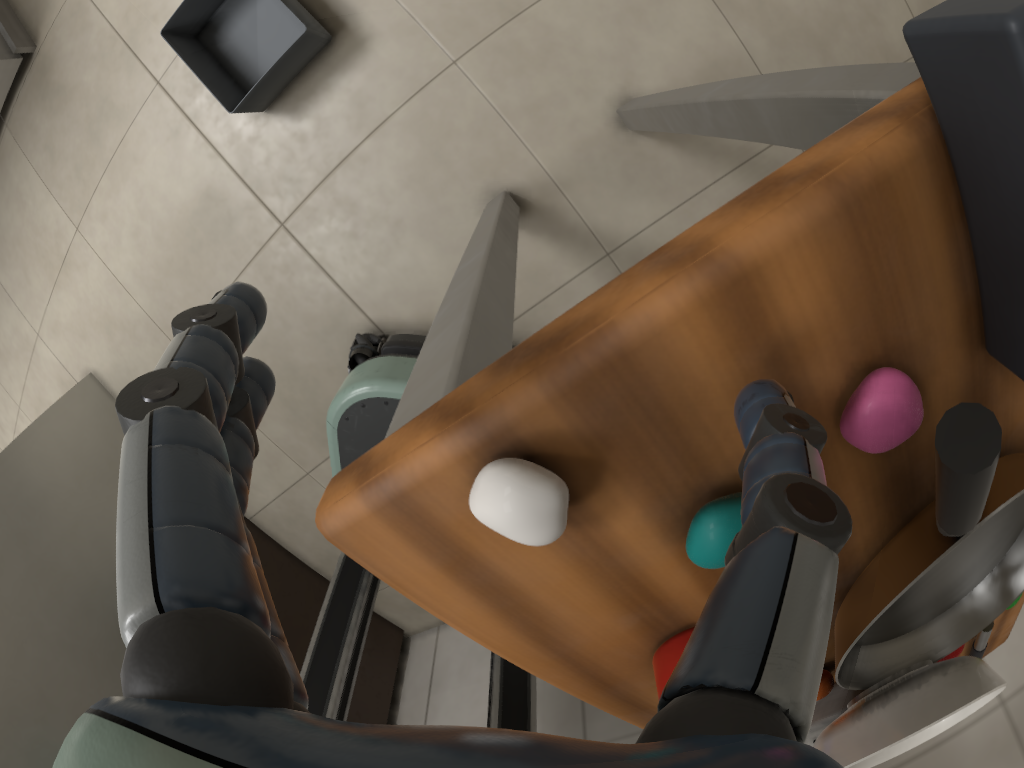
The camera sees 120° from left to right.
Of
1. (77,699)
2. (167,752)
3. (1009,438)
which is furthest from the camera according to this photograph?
(77,699)

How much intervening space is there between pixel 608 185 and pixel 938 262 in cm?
85.5

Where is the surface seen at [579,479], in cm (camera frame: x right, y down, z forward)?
(2.4, 3.4, 17.2)

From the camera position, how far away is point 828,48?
0.70 metres

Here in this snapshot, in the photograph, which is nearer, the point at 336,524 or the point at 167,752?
the point at 167,752

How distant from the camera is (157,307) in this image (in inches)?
41.07

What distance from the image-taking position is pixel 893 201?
115 millimetres

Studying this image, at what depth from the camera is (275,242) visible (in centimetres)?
96.7

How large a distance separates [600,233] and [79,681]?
5.293 ft

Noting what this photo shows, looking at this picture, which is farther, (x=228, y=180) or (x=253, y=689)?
(x=228, y=180)

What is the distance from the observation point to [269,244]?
96.9cm

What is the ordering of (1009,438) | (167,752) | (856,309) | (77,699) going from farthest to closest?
(77,699) > (1009,438) > (856,309) > (167,752)

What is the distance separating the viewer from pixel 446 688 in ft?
4.58

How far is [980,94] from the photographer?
0.07 m

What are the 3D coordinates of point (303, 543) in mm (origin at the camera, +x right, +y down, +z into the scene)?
(-694, 531, 1461)

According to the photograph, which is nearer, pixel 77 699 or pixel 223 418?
pixel 223 418

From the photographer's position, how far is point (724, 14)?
0.70m

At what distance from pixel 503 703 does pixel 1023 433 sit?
833mm

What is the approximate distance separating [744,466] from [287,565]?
167.8cm

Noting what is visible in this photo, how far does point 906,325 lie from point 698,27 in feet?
3.02

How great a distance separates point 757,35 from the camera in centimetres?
71.6

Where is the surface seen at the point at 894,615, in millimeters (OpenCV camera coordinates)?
(258, 156, 230)

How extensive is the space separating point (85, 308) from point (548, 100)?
4.552ft
